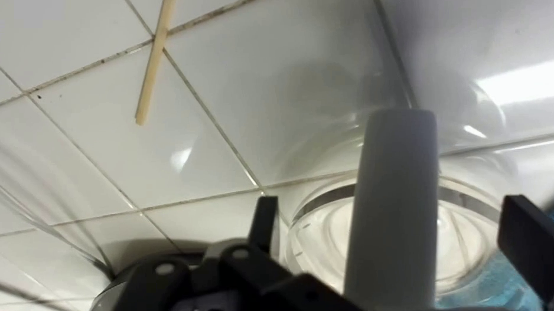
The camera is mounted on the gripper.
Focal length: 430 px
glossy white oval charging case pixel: Glossy white oval charging case not visible
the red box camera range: No red box visible
the spot at (99, 110) depth (from camera): 0.276 m
